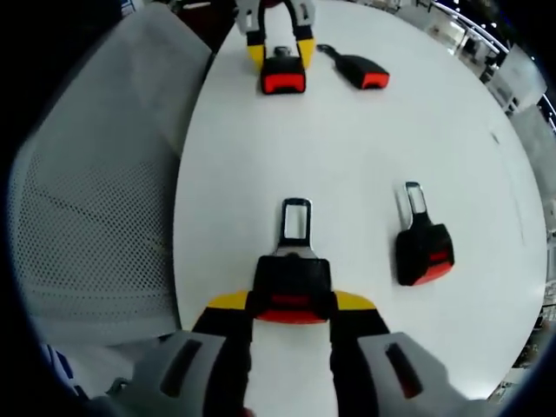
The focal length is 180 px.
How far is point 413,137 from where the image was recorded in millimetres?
165

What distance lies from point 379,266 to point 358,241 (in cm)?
2.8

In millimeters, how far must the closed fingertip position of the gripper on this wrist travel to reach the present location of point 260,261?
34

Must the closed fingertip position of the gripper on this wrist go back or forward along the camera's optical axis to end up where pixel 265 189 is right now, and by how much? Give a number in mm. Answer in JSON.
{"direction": "forward", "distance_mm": 26}

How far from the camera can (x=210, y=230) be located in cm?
14.3

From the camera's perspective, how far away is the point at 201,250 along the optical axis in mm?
139

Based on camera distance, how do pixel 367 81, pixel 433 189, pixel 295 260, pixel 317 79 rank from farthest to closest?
pixel 317 79
pixel 367 81
pixel 433 189
pixel 295 260

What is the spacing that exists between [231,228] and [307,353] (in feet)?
0.393

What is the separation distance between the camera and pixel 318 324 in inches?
4.76

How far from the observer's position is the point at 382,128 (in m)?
0.167

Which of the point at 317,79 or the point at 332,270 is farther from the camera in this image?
the point at 317,79

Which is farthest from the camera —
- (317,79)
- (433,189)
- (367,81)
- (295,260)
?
(317,79)

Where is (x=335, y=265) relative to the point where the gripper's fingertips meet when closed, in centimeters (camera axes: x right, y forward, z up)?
(3.5, 0.7, 2.2)

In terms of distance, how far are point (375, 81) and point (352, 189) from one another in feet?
0.531

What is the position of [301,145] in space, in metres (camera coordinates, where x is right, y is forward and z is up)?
(0.016, 0.162, 0.062)

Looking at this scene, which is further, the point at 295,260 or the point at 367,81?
the point at 367,81

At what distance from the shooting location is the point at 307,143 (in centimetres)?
16.2

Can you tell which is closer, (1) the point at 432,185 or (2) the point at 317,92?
(1) the point at 432,185

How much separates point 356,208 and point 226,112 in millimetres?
171

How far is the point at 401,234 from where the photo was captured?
0.125 metres

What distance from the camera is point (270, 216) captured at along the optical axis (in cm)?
14.5

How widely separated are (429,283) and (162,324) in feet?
0.814

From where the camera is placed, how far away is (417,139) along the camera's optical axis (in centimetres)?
16.4

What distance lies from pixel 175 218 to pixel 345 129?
0.186m

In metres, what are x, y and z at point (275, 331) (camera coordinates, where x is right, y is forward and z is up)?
(-0.007, 0.120, -0.091)

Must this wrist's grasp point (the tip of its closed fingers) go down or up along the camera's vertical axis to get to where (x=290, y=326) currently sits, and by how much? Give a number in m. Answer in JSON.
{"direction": "down", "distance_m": 0.025}

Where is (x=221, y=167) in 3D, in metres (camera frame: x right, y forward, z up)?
(-0.058, 0.159, 0.042)
